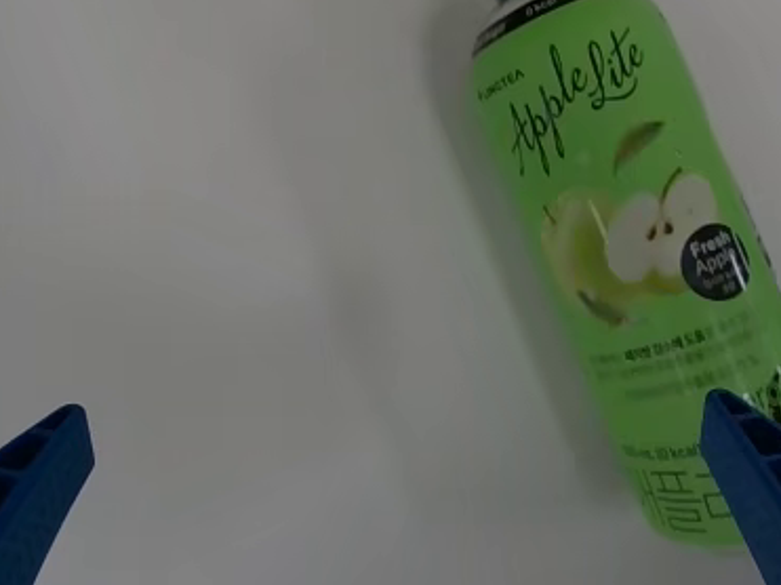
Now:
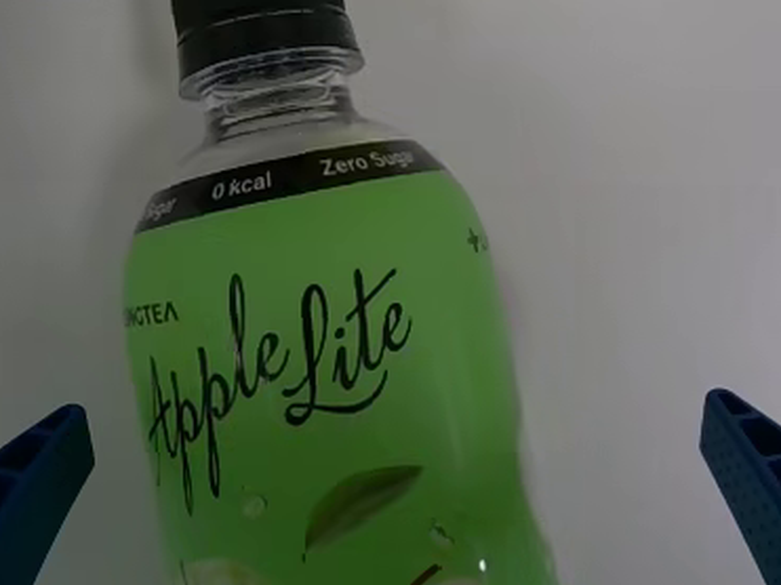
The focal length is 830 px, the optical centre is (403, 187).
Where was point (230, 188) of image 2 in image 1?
[535, 8]
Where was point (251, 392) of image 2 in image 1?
[572, 99]
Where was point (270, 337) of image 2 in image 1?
[576, 70]
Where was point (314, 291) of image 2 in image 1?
[593, 44]
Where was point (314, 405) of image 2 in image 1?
[605, 98]
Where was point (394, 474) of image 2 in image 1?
[650, 125]
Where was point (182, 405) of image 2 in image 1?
[534, 118]
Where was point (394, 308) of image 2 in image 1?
[632, 46]
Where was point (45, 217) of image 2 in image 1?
[400, 74]
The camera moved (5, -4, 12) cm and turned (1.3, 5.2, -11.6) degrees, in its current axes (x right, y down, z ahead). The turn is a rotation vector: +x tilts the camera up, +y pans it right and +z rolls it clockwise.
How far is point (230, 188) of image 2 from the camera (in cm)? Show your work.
In image 1: (535, 8)
Lens distortion: small
Corrected for the turn = (535, 8) rotated by (-1.3, -5.2, 11.6) degrees = (489, 52)
Shift in x = 489 - 230 = 259 px
Pixels from centre = 489 - 403 = 86 px
Depth = (focal length * move right - pixels from centre * move ahead) / shift = (830 * 5 - 86 * 12) / 259 = (4150 - 1032) / 259 = 3118 / 259 = 12.0 cm
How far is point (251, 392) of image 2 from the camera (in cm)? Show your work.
In image 1: (572, 99)
Lens distortion: small
Corrected for the turn = (572, 99) rotated by (-1.3, -5.2, 11.6) degrees = (507, 147)
Shift in x = 507 - 251 = 256 px
Pixels from centre = 507 - 403 = 104 px
Depth = (focal length * move right - pixels from centre * move ahead) / shift = (830 * 5 - 104 * 12) / 256 = (4150 - 1248) / 256 = 2902 / 256 = 11.3 cm
